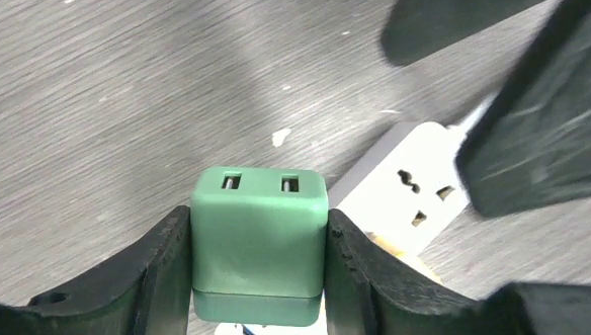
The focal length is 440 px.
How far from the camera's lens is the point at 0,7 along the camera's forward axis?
210 millimetres

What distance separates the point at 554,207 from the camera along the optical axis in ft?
0.908

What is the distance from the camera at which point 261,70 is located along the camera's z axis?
237mm

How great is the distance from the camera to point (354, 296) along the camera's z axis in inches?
3.32

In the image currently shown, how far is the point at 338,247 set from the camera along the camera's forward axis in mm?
109

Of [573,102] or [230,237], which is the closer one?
[573,102]

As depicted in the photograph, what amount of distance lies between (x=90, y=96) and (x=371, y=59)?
6.06 inches

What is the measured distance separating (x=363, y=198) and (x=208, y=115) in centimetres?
9.3

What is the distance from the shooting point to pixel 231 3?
231mm

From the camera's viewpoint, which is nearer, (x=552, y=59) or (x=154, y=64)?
(x=552, y=59)

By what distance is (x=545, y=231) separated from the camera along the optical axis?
27.7 cm

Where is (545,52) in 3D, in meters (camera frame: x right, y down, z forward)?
(0.037, -0.017, 0.068)

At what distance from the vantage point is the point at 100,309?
0.206 ft

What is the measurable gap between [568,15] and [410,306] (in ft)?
0.158

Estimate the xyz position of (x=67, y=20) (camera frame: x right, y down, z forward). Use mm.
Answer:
(-118, -76, 217)

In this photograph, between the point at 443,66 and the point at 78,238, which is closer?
the point at 78,238

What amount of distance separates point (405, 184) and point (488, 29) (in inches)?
4.23

